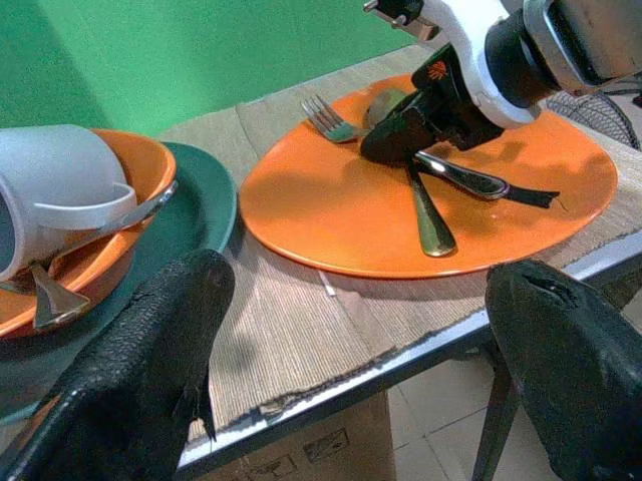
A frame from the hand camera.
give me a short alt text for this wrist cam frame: Robot arms over tableware on a table
Tell me the distance between the camera and the point at 596,75. [inches] Approximately 6.7in.
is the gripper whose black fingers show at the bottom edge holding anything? No, its fingers are apart with nothing held between them.
Depth estimate for the point at 60,43, please. [inches] Approximately 13.4in.
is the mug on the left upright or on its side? on its side
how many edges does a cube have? A cube has 12 edges.
Quick one: depth of the big orange plate at 330,199 in inches? Approximately 11.0in.
Identify the one closer to the camera: the point at 108,33 or the point at 529,368. The point at 529,368.
